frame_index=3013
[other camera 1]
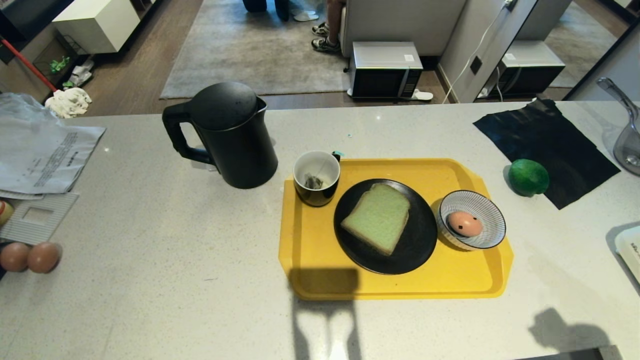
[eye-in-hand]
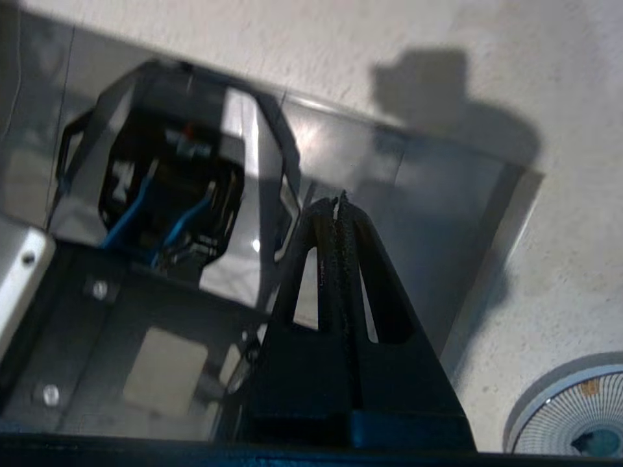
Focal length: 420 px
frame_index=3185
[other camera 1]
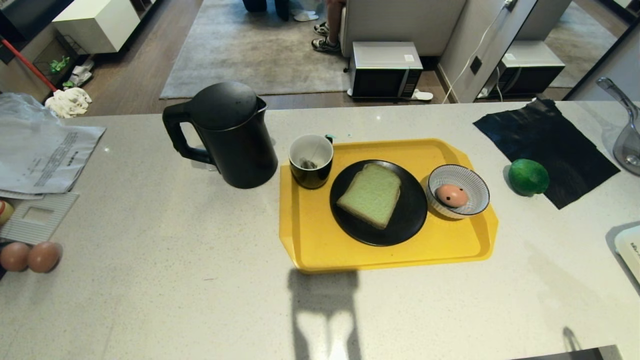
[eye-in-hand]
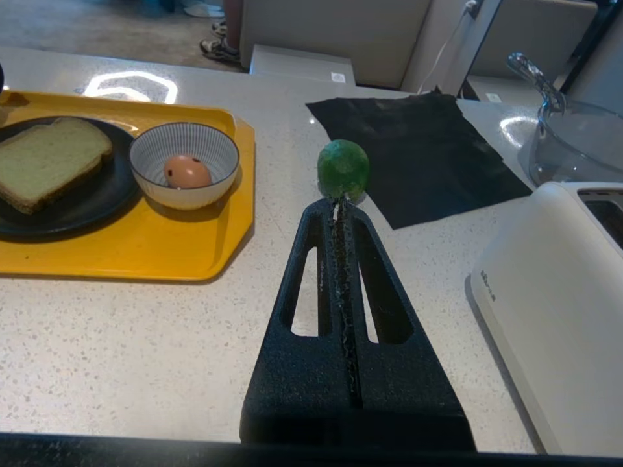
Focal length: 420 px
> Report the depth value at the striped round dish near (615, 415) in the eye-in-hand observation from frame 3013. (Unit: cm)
38.6
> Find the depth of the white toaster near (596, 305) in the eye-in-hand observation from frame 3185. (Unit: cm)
29.6
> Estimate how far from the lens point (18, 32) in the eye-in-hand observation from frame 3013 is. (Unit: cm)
110.4
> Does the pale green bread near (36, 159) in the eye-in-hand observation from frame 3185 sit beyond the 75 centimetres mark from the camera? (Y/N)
N
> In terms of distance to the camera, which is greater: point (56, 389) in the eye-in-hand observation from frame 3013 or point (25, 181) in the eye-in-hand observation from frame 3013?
point (25, 181) in the eye-in-hand observation from frame 3013
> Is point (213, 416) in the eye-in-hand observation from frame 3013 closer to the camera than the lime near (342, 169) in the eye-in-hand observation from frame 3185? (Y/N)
Y
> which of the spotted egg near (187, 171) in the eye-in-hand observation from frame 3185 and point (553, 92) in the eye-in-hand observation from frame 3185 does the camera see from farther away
point (553, 92) in the eye-in-hand observation from frame 3185
